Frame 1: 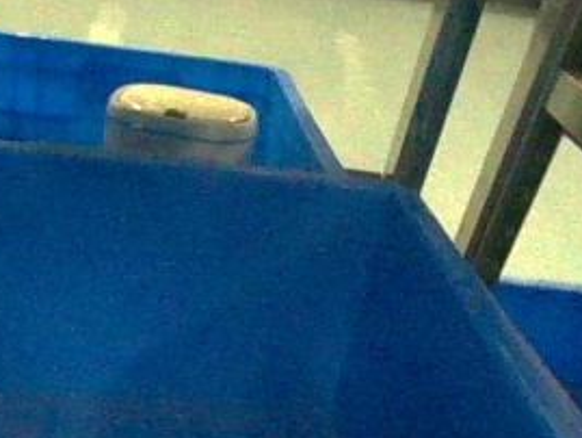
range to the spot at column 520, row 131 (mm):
946
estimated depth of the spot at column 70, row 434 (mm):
532
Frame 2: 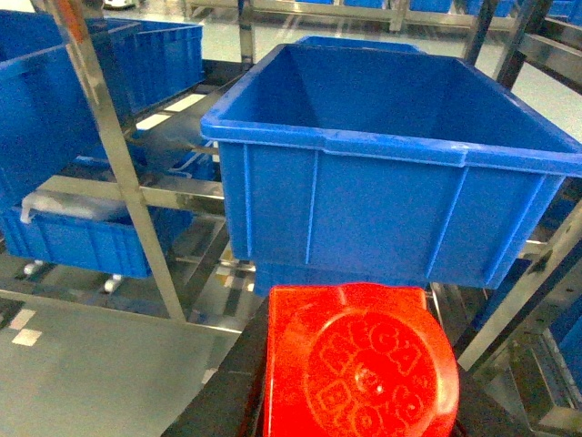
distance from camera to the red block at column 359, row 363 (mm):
64
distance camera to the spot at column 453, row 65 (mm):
701
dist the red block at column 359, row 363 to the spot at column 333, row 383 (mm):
6
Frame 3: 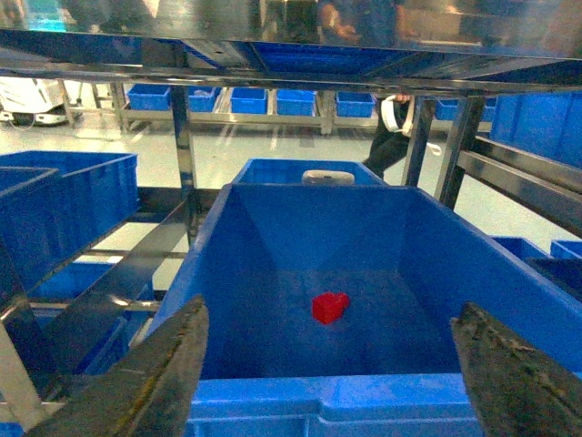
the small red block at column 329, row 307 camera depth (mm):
547
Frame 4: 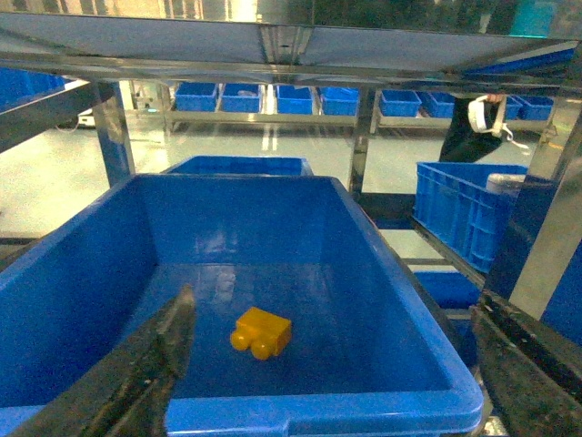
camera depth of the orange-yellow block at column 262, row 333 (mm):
465
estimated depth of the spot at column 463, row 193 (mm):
808
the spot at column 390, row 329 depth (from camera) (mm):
320
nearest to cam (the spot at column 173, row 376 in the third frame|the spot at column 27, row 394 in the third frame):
spot at column 173, row 376 in the third frame
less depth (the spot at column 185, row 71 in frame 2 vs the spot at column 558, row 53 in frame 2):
spot at column 558, row 53 in frame 2
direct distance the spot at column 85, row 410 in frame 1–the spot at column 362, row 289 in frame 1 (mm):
200
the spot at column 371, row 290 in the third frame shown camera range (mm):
650
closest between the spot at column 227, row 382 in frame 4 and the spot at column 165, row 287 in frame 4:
spot at column 227, row 382 in frame 4
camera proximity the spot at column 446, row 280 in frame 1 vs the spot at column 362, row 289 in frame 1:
spot at column 446, row 280 in frame 1
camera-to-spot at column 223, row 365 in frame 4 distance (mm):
455
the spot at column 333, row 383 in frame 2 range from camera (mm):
64
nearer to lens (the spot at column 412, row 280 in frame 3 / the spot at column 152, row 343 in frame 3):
spot at column 152, row 343 in frame 3
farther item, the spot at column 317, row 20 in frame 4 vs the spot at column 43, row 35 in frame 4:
spot at column 43, row 35 in frame 4
